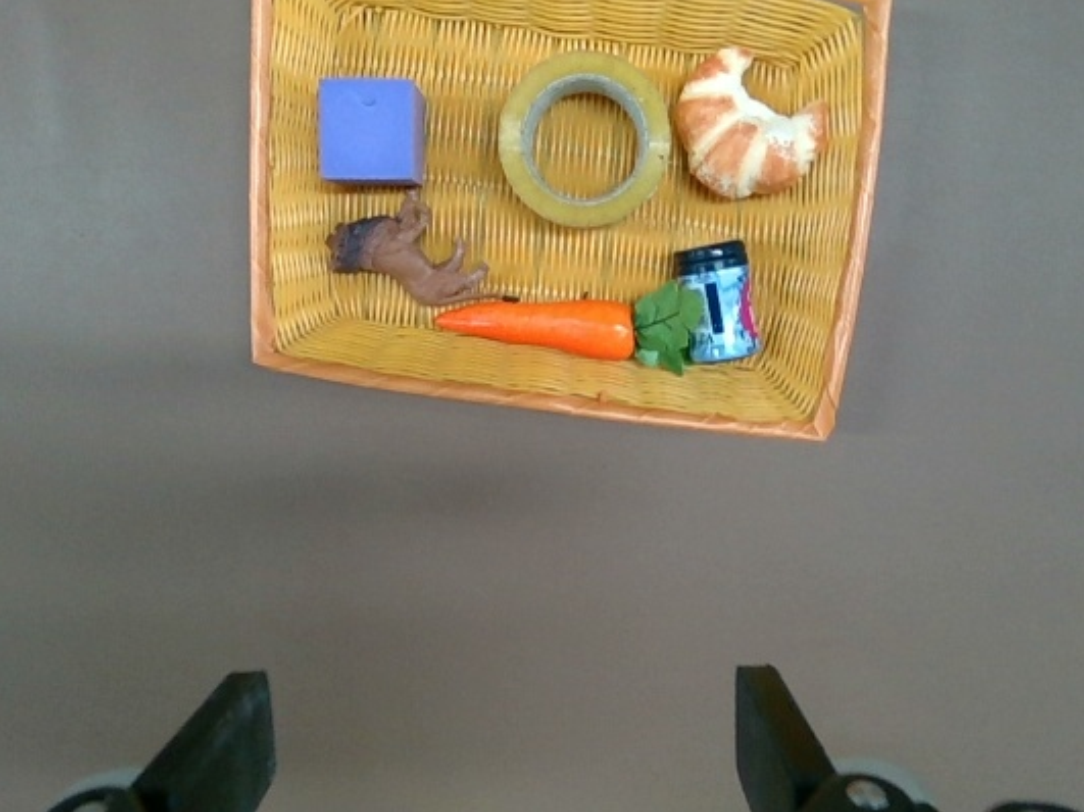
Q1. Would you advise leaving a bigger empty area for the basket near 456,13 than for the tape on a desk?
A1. Yes

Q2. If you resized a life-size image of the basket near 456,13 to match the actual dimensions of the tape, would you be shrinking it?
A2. Yes

